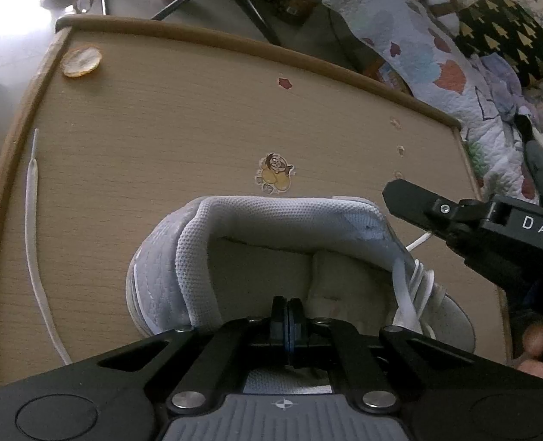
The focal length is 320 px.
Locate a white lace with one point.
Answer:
[419,240]

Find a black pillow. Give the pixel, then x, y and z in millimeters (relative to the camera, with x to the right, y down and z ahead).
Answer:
(510, 38), at (804, -631, 759)

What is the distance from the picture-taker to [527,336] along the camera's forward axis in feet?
0.40

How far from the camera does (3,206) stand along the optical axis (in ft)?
0.42

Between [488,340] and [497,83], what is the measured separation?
893 mm

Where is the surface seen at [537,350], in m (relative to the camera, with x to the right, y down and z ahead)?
(0.130, 0.063, 0.111)

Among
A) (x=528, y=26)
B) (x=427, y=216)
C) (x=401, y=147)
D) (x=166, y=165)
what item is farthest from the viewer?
(x=528, y=26)

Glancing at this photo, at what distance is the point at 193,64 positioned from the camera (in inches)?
8.63

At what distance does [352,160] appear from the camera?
0.812 ft

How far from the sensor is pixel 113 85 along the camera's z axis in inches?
7.27

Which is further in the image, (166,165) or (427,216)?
(166,165)

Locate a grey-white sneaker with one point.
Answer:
(203,250)

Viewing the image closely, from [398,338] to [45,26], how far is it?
1.13 m

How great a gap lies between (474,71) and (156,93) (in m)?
0.95

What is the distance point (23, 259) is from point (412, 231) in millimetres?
267

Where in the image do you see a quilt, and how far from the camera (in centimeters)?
(410,43), 73.1 centimeters

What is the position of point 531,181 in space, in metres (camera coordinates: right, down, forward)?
(0.652, -0.103, 0.625)

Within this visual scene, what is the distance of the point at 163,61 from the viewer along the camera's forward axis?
0.21m

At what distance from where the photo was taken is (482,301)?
10.25 inches

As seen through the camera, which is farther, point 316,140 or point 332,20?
point 332,20

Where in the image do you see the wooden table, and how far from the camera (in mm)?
(169, 125), 192 mm

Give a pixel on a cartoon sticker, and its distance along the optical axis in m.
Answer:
(274, 174), 0.210 m

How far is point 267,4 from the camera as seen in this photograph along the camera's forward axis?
1.07 m
